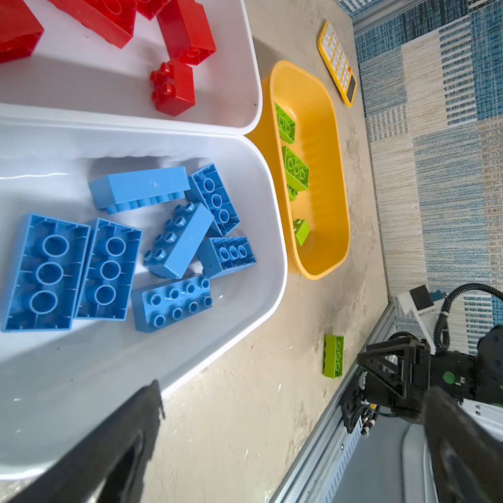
Input: Gripper-to-red lego located at [181, 18] alignment offset, please. Measure in mm. Number only. Use signs: + is right and up.
Output: -94, 143
Input: Give the lateral move that would center the gripper on the green lego located at [335, 341]. Measure in mm. Number only. Use signs: + is right.
Output: 77
Input: Hey, is the blue lego located at [38, 301] within 100 mm of your fingertips right now? Answer yes or no.
Output: no
Input: How far forward along the tool axis does the green lego located at [335, 341] sit relative to the gripper's fingertips? Measure in mm. Number only.
Output: 299
Input: Along the approach direction, how far must the gripper still advance to reach the red lego located at [181, 18]? Measure in mm. Number only.
Output: 244
